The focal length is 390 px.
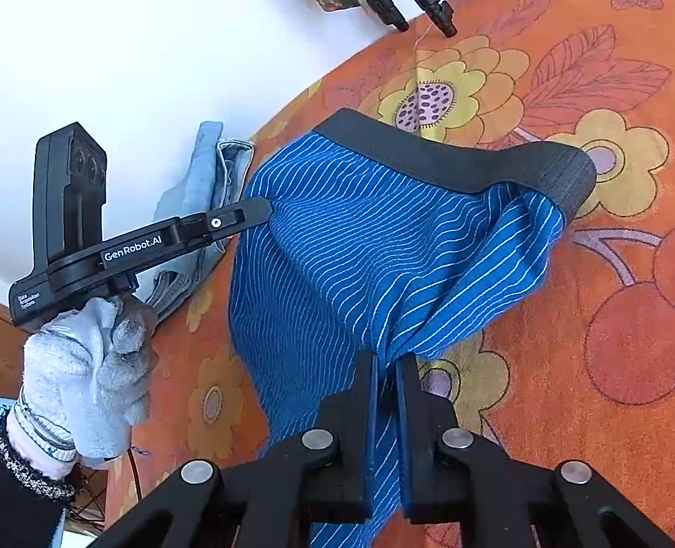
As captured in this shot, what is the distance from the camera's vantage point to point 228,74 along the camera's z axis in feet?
1.458

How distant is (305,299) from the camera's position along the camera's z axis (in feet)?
0.652

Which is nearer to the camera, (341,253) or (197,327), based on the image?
(341,253)

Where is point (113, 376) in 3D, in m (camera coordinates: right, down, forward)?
(-0.141, 0.063, 0.205)

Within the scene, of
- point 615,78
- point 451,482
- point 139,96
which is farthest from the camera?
point 139,96

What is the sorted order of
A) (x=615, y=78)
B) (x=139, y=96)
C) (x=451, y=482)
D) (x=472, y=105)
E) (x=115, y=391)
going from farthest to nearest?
(x=139, y=96) → (x=472, y=105) → (x=115, y=391) → (x=615, y=78) → (x=451, y=482)

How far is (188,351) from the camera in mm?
379

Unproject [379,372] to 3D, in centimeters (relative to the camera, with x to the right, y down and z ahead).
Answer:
(1.4, 3.3, 12.7)

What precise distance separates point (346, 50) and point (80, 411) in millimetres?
448

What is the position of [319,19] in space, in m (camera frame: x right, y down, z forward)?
(-0.028, -0.290, 0.370)

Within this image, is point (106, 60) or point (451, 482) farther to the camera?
point (106, 60)

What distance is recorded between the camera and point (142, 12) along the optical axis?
355 mm

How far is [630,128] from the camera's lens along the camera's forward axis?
0.139 m

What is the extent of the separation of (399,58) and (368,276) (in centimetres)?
26.7

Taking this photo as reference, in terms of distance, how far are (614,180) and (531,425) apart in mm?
116

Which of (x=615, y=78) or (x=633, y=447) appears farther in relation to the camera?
(x=615, y=78)

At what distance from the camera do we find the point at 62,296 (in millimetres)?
166

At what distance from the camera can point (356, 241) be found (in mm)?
197

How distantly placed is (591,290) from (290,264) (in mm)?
152

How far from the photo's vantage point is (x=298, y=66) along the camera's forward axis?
1.412 ft

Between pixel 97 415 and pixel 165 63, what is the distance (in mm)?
439

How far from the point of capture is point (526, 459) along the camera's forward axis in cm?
12.2

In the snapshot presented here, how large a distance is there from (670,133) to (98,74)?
2.107ft
